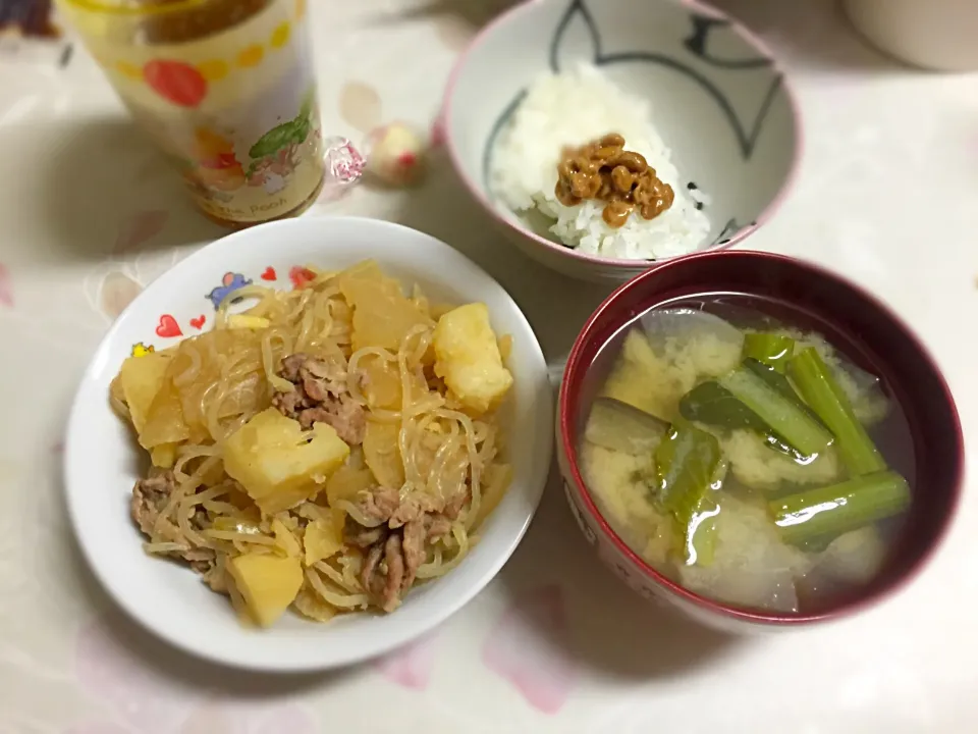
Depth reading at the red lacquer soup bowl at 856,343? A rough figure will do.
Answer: about 38 cm
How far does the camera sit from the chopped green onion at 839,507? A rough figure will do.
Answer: about 36 cm
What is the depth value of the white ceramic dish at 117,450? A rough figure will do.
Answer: about 38 cm
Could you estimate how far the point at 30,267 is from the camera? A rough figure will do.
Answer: about 44 cm
